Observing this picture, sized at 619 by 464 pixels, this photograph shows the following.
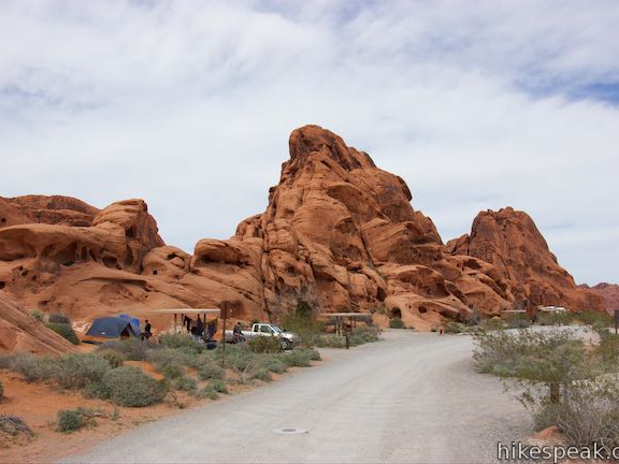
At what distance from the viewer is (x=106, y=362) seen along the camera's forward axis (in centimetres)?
1447

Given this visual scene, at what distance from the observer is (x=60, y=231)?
1522 inches

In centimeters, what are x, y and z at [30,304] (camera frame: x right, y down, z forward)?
(-1797, 468, 3544)

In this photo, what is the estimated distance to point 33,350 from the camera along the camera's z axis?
1483cm

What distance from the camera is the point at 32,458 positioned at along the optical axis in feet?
26.7

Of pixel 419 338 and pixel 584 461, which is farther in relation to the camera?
pixel 419 338

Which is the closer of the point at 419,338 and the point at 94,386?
the point at 94,386

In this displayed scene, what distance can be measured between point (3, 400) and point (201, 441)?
197 inches

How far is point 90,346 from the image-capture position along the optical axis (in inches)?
880

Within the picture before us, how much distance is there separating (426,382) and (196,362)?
7.85 m

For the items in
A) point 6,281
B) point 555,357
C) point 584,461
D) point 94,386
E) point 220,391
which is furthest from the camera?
point 6,281

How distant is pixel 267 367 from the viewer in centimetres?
1958

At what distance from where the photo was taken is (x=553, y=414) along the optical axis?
8968 millimetres

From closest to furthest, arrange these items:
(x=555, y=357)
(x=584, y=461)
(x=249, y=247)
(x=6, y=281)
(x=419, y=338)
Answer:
1. (x=584, y=461)
2. (x=555, y=357)
3. (x=6, y=281)
4. (x=419, y=338)
5. (x=249, y=247)

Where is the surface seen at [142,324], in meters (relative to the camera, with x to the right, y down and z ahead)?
(-10.89, 6.06, 35.83)

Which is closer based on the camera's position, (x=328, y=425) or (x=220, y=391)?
(x=328, y=425)

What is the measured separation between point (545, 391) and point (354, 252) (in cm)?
5308

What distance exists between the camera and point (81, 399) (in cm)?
1237

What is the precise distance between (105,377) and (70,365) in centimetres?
92

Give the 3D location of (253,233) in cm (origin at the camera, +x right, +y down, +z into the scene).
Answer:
(-586, 17, 5717)

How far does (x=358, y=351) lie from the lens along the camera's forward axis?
31.0 metres

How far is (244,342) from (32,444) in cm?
1976

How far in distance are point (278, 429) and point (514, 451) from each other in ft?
13.3
